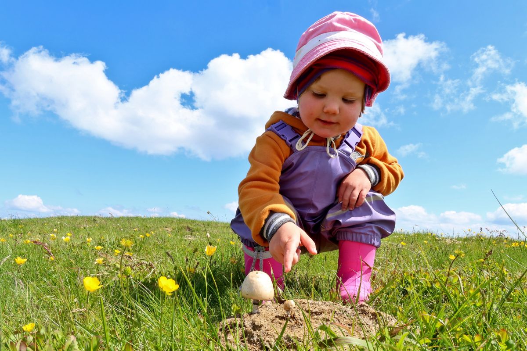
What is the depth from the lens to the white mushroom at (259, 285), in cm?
54.8
